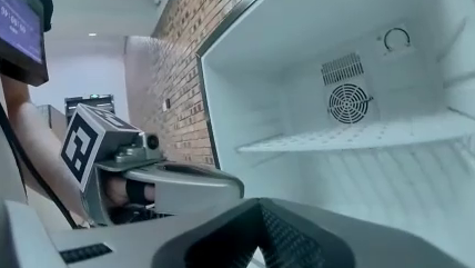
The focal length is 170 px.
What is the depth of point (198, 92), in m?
1.05
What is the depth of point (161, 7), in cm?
152.5
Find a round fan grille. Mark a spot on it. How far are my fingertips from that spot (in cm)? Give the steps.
Where the fingertips would meet: at (250, 190), depth ≈ 10.7 cm
Round fan grille: at (349, 101), depth ≈ 31.6 cm
Ahead = object depth - fingertip depth = 31.6 - 10.7 = 20.9 cm
Right of the fingertips ≈ 18.5 cm
Down from the fingertips ≈ -7.3 cm
Total distance = sqrt(ahead^2 + right^2 + down^2) = sqrt(20.9^2 + 18.5^2 + (-7.3)^2) = 28.9 cm
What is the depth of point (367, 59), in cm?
28.1
